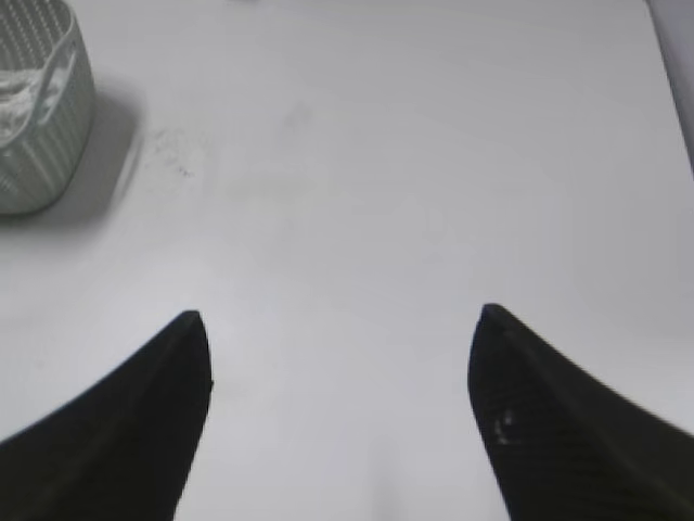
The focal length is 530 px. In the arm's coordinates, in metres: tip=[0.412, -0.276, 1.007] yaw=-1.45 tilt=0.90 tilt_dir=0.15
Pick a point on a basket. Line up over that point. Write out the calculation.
Basket: pixel (33, 121)
Going straight down, the gripper lands at: (354, 451)
Error right in the image: about -0.186 m
Error up in the image: about 0.178 m
Image right, in the arm's axes = (cos(yaw), sin(yaw)) = (cos(-1.45), sin(-1.45)) = (0.121, -0.993)
Image up, in the arm's axes = (-sin(yaw), cos(yaw)) = (0.993, 0.121)
Move = error right * image right + error up * image up = -0.186 * (0.121, -0.993) + 0.178 * (0.993, 0.121) = (0.154, 0.206) m
Target = tip + move = (0.412, -0.276) + (0.154, 0.206) = (0.566, -0.070) m
Distance to move = sqrt(0.154^2 + 0.206^2) = 0.257 m
Lined up before the move (within 0.02 m)? 0.257 >= 0.02, so no
